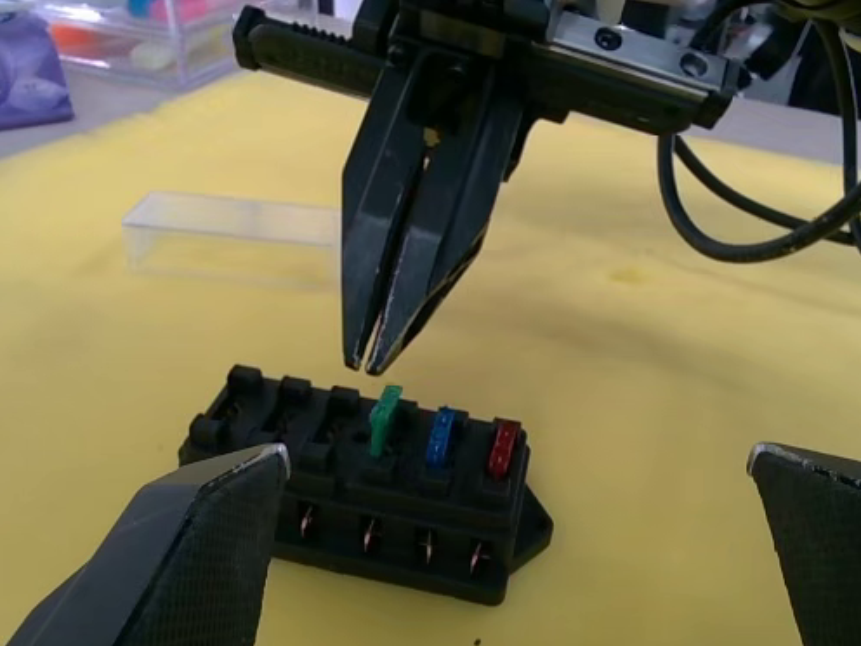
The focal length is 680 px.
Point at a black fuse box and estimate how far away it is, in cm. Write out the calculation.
Location: (448, 527)
Endpoints: (182, 446), (552, 524)
Size in the image = √((552 − 182)² + (524 − 446)²) = 378 px
Actual size ≈ 10.6 cm
Depth = focal length × actual size ÷ size in the image = 680 × 10.6 ÷ 378 = 19.1 cm
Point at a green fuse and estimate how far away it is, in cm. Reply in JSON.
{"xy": [382, 412], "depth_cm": 18.2}
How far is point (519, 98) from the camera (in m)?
0.16
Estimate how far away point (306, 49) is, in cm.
17.0
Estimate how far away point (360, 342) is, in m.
0.14
